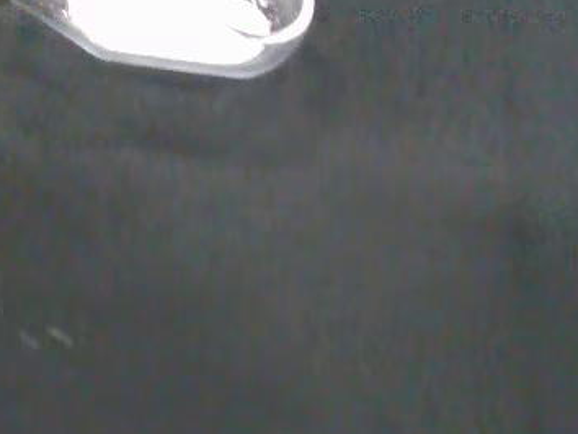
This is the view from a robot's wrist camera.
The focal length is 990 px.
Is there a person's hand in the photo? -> No, there is no hand in the photo.
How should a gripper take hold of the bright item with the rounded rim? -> Grip it gently by the edge and keep it level, in case it is thin or holds something.
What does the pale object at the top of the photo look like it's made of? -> Shiny plastic, perhaps
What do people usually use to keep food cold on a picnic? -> A cool box with ice packs
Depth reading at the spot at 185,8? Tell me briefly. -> 22.9 centimeters or so.
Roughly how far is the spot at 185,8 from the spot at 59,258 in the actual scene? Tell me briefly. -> Roughly 6.6 centimeters.
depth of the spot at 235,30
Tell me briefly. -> It's about 23.2 centimeters away.
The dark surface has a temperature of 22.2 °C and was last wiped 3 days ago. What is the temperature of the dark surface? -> 22.2 °C
